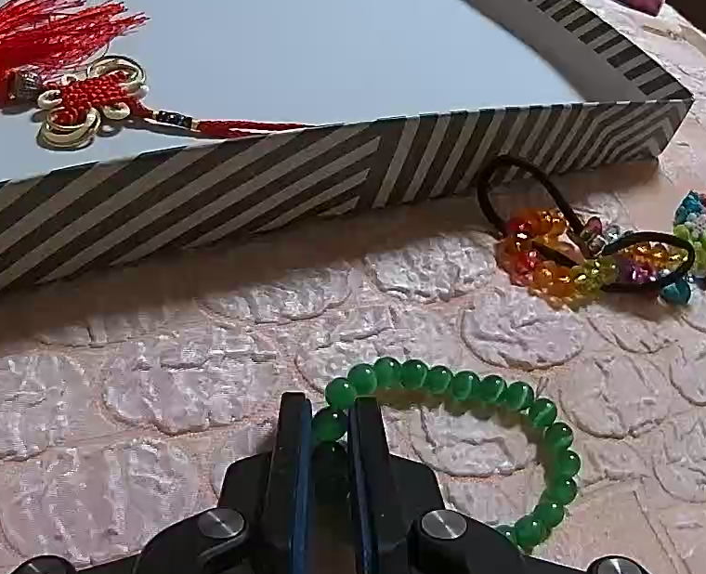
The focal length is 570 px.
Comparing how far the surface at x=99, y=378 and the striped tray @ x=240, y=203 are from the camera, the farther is the striped tray @ x=240, y=203.
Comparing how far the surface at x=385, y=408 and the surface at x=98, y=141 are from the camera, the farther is the surface at x=98, y=141.
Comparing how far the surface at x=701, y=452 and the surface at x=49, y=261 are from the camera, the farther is the surface at x=701, y=452.
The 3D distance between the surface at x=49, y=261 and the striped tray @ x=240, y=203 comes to 0.05m.
